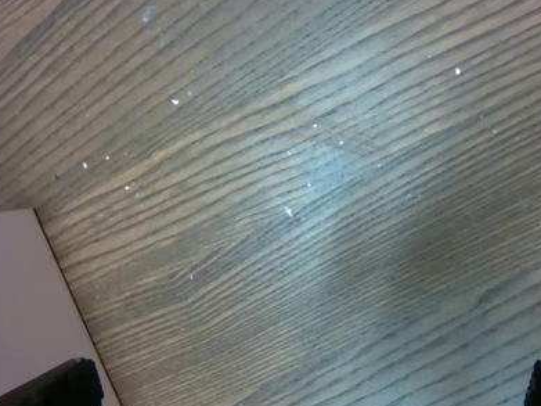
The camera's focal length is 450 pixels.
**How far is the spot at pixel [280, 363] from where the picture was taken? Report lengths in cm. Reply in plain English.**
Estimated at 28.4 centimetres.

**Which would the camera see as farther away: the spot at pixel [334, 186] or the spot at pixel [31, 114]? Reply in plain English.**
Farther: the spot at pixel [31, 114]

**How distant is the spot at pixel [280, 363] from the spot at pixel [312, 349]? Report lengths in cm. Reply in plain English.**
About 2.3 centimetres.

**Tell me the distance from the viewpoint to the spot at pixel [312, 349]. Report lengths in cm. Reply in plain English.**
It's about 27.9 centimetres away.

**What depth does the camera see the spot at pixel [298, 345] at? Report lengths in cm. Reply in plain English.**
The camera is 28.1 centimetres from the spot at pixel [298, 345].

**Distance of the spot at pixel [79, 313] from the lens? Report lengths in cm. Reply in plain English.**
31.8 centimetres or so.

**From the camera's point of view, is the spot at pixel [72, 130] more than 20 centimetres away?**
yes

